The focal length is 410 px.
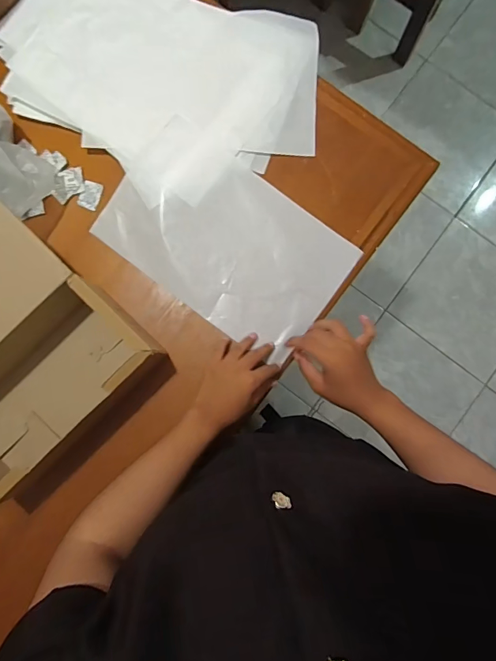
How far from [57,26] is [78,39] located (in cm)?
3.6

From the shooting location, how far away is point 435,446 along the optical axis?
433 millimetres

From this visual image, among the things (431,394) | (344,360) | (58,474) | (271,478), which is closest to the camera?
(271,478)

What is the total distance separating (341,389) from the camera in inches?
19.12

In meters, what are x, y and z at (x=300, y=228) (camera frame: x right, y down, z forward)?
(0.075, -0.147, 0.592)

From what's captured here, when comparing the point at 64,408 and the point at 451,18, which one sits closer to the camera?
the point at 64,408

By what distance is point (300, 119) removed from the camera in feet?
1.988

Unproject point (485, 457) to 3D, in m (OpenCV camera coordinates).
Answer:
(0.737, 0.393, 1.275)

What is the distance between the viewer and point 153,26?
1.976 ft

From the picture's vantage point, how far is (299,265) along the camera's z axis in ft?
1.949

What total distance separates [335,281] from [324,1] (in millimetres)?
1292

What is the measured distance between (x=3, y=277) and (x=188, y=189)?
27.4 centimetres

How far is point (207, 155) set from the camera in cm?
59.9

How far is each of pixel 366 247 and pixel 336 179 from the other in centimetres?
11.0

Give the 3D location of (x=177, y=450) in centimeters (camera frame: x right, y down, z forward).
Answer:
(-7.9, 13.6, 46.5)

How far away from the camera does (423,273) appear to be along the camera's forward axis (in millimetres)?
1337

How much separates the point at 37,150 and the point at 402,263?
1.107 m

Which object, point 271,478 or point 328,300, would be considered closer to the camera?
point 271,478

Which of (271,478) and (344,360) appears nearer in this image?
(271,478)

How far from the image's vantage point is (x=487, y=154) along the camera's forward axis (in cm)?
137.2

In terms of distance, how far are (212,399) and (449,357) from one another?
1.063 meters

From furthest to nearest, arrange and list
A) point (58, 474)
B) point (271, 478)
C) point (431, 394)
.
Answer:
1. point (431, 394)
2. point (58, 474)
3. point (271, 478)

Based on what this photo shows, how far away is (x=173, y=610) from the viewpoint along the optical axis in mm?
221
